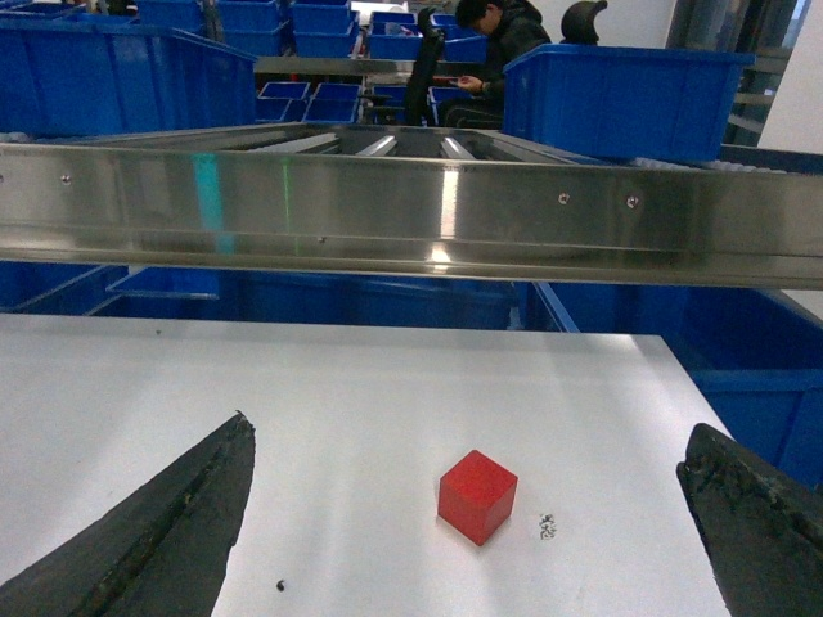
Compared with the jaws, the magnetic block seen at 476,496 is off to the right.
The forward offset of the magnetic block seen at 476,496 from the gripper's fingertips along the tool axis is 13.7 cm.
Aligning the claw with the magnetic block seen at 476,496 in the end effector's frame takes 2.2 cm to the right and 17.7 cm down.
